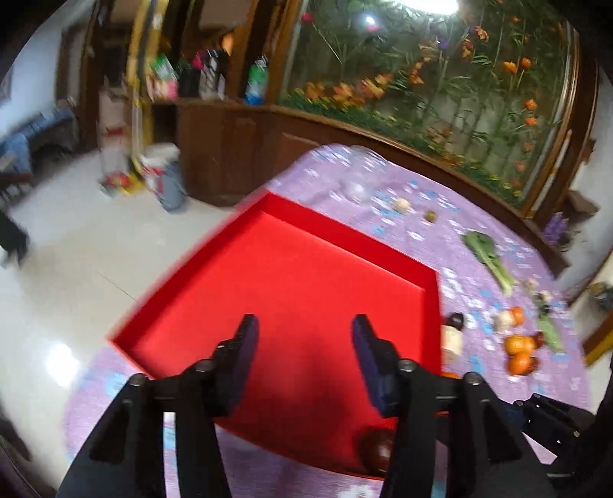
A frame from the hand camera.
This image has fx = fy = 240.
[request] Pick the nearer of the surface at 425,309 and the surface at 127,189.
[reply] The surface at 425,309.
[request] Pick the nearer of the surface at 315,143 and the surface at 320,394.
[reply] The surface at 320,394.
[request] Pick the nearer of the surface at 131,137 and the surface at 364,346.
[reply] The surface at 364,346.
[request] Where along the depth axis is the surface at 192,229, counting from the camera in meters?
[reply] Roughly 1.37 m.
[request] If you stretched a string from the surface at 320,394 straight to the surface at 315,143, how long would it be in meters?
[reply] Roughly 1.34 m.
